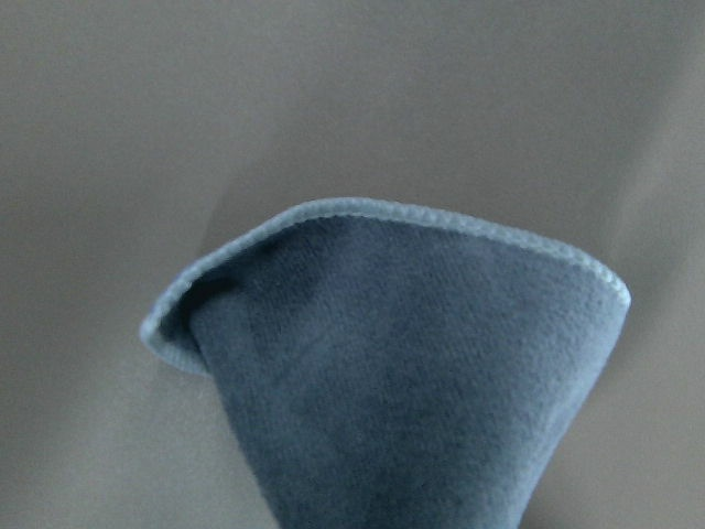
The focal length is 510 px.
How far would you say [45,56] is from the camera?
0.467 feet

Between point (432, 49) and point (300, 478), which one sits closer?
point (300, 478)

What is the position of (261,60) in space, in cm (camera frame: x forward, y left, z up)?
(14.7, 2.7, 5.9)

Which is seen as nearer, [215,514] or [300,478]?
[300,478]

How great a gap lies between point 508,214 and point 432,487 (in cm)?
8.8

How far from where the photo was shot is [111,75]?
14.5 centimetres

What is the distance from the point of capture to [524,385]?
0.394 feet

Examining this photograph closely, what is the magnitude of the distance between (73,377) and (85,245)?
1.73 inches

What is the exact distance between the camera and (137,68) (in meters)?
0.145

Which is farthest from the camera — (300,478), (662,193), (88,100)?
(662,193)

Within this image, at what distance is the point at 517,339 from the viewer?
4.86 inches

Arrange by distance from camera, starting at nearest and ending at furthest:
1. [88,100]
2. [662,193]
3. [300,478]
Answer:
[300,478]
[88,100]
[662,193]

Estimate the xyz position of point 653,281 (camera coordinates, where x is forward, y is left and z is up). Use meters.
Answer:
(0.173, -0.102, -0.006)

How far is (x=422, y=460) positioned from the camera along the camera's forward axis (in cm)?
11.7

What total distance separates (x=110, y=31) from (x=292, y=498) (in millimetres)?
134

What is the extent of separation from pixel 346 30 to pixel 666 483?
0.650 feet

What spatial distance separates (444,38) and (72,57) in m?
0.107

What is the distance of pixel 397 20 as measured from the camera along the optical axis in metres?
0.148

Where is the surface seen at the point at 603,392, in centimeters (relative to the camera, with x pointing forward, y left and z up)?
(18.1, -8.9, -4.6)

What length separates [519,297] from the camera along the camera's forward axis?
0.128m

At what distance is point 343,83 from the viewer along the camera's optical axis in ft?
0.494

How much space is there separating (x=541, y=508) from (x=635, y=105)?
145 mm
